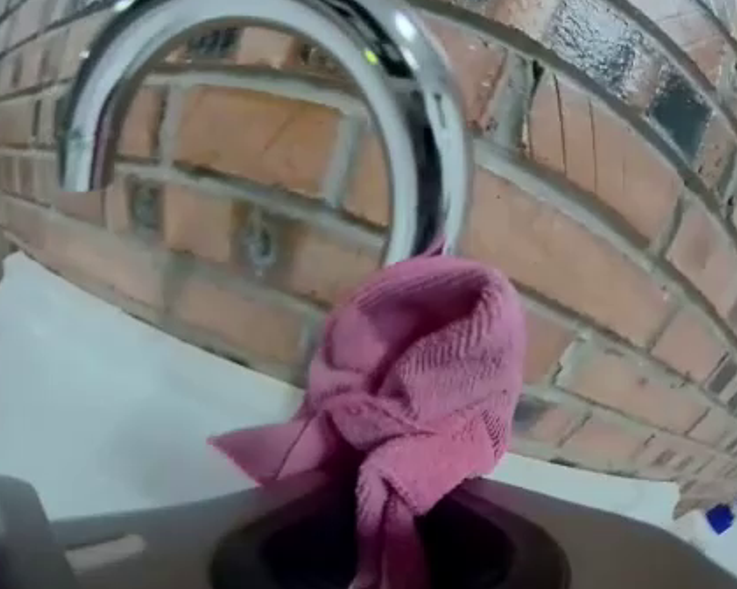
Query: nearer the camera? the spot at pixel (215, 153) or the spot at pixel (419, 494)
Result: The spot at pixel (419, 494) is closer.
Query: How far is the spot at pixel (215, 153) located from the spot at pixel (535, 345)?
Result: It's about 23.9 centimetres.
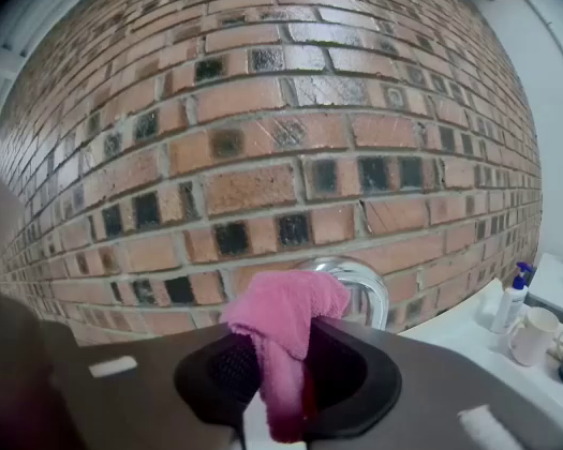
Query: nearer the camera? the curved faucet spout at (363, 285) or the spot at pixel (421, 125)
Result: The curved faucet spout at (363, 285) is closer.
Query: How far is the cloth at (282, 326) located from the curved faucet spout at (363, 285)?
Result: It's about 8.9 centimetres.
